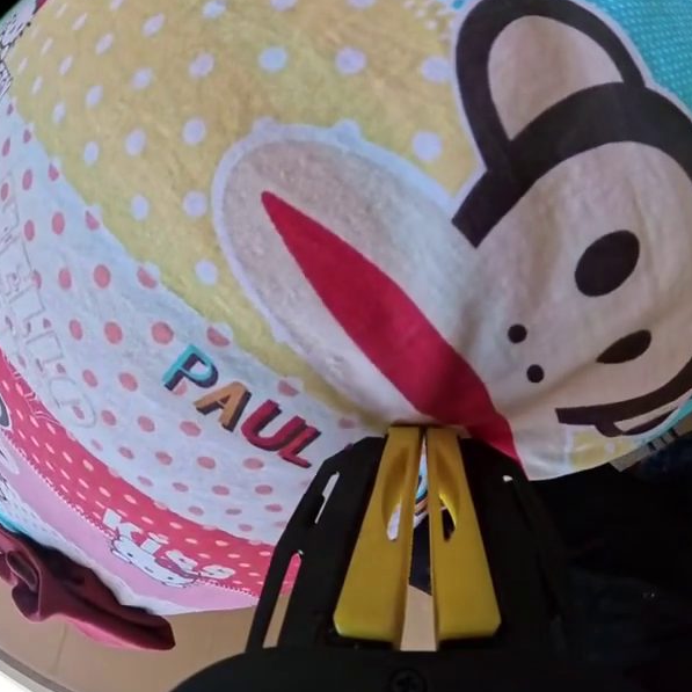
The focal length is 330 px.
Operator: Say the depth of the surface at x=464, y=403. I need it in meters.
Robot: That's 0.130 m.
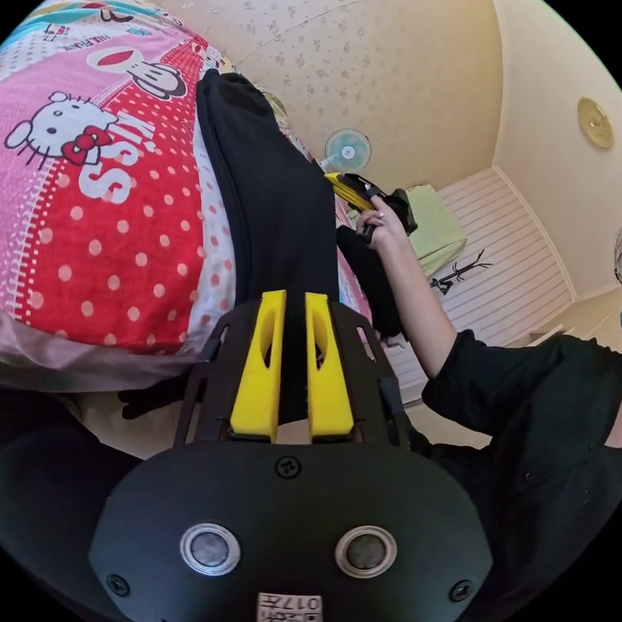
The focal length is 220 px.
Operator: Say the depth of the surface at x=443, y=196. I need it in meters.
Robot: That's 2.310 m.
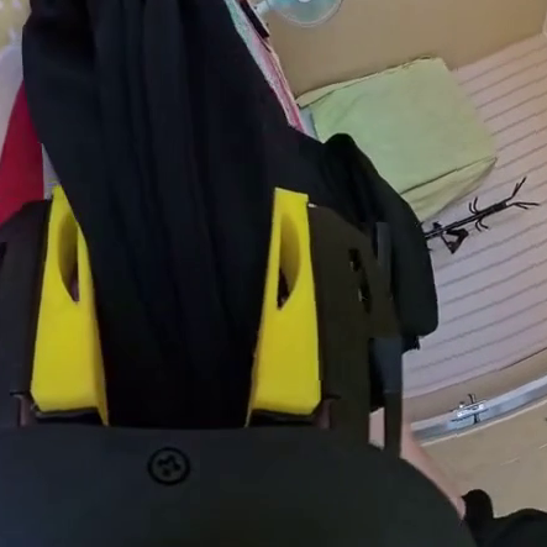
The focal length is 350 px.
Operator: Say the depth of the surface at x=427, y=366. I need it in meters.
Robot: That's 2.339 m.
